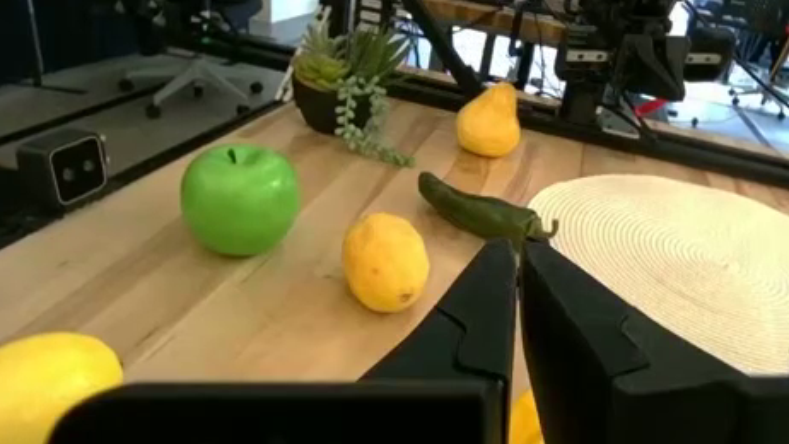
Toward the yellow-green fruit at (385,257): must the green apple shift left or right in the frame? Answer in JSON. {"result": "right"}
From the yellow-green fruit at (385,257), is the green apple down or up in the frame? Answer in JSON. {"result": "up"}
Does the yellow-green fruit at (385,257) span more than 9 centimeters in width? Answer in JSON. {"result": false}
